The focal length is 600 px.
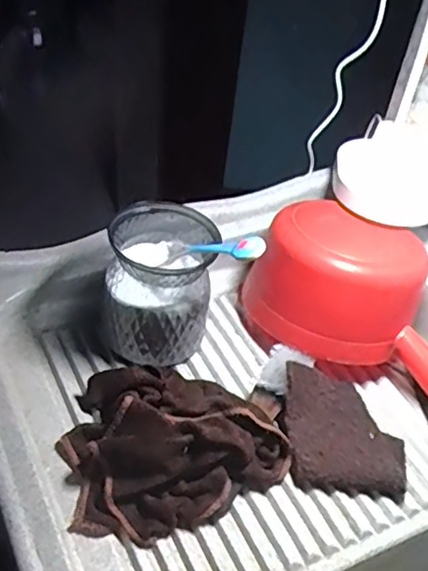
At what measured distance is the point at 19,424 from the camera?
1.539ft

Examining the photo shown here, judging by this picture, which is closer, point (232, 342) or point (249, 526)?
point (249, 526)

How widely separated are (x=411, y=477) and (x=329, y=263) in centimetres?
21.1

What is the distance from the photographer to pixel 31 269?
592 mm

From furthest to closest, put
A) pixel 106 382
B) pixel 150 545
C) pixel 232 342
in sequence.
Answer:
pixel 232 342 > pixel 106 382 > pixel 150 545

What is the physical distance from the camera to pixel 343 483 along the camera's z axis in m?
0.507

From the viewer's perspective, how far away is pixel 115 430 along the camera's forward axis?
18.44 inches

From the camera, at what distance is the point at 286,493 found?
1.649ft

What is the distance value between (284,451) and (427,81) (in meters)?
0.453

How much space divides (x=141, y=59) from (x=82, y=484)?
1.252 metres

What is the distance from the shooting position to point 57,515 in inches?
16.96

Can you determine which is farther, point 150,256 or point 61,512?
point 150,256

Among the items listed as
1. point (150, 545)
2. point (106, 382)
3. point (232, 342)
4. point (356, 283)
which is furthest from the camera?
point (232, 342)

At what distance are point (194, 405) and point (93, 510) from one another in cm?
11.9

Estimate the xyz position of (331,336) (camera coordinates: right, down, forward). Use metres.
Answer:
(0.114, 0.050, 0.580)

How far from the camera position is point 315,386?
0.567m

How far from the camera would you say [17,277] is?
58.9 centimetres

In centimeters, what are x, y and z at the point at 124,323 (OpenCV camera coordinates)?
(-8.3, 3.5, 54.7)

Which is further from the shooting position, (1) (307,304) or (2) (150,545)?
(1) (307,304)

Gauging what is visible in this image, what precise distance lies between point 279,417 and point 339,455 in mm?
62

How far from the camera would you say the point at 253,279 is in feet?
2.085

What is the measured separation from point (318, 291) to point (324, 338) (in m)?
0.047

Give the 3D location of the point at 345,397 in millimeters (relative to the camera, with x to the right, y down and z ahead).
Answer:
(130, 111, 585)
